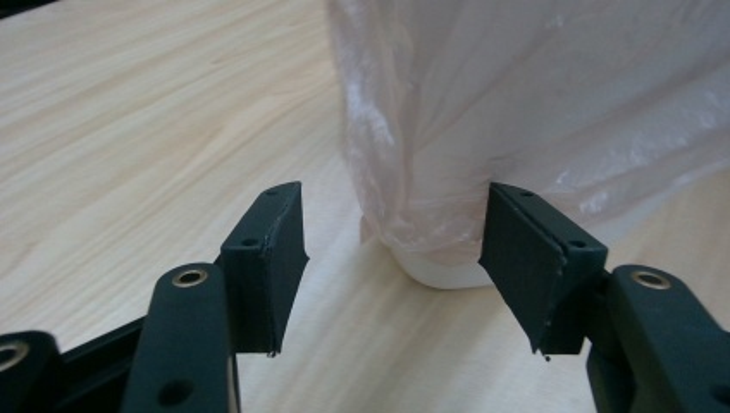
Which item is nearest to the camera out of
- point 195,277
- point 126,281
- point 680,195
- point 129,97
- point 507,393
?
point 195,277

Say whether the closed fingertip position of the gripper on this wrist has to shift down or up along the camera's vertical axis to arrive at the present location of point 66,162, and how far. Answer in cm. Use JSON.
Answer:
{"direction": "up", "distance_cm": 2.8}

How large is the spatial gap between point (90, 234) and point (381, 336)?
15.3 centimetres

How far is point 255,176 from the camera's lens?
212 millimetres

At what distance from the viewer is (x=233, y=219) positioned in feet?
0.637

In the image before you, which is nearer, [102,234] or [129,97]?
[102,234]

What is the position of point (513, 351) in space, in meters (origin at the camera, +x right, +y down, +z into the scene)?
(0.063, 0.061, 0.157)

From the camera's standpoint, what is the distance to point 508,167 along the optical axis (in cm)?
10.0

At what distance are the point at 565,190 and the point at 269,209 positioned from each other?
0.083m

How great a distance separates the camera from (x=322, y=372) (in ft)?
0.494

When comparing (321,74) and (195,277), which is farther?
(321,74)

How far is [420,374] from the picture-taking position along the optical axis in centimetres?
15.1

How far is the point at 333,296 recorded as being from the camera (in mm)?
170

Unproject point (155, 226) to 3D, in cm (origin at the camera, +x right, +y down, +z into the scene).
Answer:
(-10.7, 1.0, 19.1)

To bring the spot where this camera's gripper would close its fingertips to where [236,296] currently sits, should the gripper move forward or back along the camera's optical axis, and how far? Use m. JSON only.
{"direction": "back", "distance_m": 0.033}

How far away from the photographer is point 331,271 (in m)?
0.178

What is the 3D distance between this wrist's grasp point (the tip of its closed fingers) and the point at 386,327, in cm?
7.1

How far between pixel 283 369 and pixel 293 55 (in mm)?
226

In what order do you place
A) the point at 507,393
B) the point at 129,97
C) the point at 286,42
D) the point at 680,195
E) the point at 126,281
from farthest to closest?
the point at 286,42 > the point at 129,97 > the point at 680,195 > the point at 126,281 > the point at 507,393

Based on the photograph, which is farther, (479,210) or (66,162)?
(66,162)

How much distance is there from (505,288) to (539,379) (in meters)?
0.080

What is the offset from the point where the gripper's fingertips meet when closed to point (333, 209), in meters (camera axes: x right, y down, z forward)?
(-0.027, -0.001, 0.088)

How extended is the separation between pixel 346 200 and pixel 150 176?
0.113 metres

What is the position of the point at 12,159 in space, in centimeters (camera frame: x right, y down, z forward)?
(-20.5, -2.8, 21.6)

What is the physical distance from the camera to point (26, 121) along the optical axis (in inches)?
9.27

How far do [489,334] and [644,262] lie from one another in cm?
9.2

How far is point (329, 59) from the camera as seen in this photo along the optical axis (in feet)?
0.927
